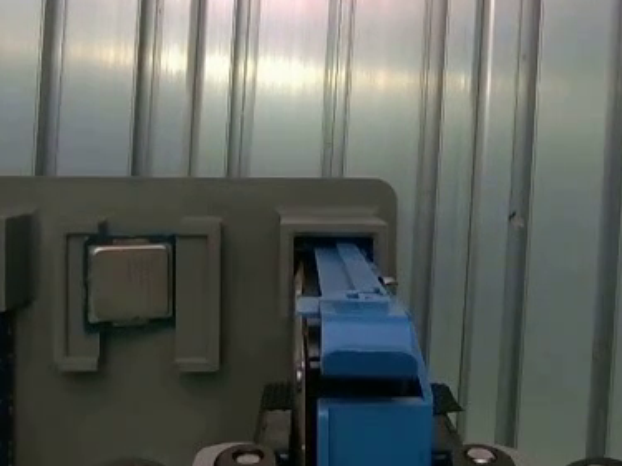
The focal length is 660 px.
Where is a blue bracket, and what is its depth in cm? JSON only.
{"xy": [375, 398], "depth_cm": 12.5}
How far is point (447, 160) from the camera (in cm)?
27.7
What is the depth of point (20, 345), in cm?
26.3
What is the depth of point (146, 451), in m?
0.265
